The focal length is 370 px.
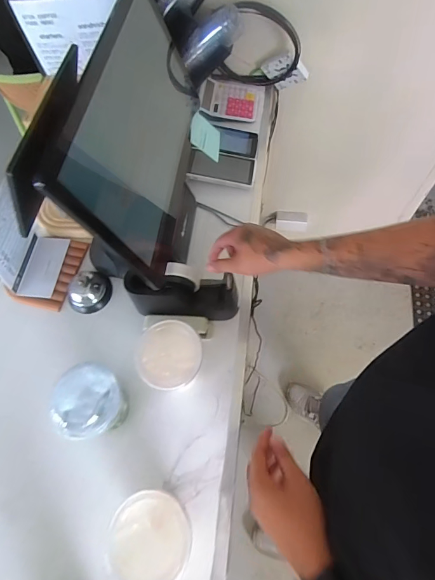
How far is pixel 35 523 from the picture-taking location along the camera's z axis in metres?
0.594

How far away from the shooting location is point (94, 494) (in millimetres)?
609

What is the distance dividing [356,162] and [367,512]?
44.85 inches

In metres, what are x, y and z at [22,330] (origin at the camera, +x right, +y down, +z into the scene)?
(-0.357, 0.067, 0.698)

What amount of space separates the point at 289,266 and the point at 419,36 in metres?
0.745

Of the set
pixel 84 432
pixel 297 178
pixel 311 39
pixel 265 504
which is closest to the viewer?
pixel 265 504

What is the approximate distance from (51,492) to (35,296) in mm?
319

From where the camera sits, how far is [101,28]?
608 mm

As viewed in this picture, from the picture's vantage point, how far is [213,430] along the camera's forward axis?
0.625 meters

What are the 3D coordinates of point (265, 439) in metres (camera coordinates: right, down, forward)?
(0.062, 0.187, 0.526)

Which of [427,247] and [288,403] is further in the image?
[288,403]

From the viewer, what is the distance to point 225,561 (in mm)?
574

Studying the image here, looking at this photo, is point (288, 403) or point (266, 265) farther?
point (288, 403)

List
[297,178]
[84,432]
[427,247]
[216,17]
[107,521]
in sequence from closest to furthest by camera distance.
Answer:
[427,247] < [84,432] < [107,521] < [216,17] < [297,178]

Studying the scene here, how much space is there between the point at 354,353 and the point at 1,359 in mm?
1197

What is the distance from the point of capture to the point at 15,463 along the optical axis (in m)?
0.616

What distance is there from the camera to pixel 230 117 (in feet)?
2.777

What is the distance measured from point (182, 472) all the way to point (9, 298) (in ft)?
1.442

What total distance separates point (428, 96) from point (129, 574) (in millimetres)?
1203

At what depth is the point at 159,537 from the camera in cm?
48.3

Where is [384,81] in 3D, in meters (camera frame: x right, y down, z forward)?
(0.455, -0.567, 0.946)

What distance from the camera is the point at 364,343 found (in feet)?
4.828

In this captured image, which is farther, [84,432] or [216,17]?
[216,17]
